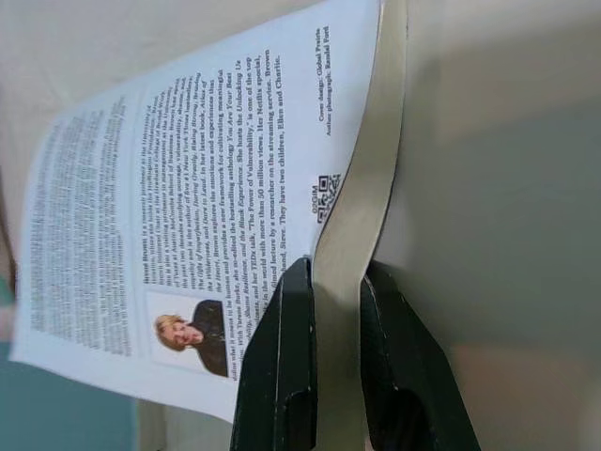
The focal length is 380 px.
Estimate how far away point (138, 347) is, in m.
0.133
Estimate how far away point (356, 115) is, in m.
0.096
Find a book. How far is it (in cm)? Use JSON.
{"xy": [198, 188], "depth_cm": 11.5}
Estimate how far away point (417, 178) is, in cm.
10.1
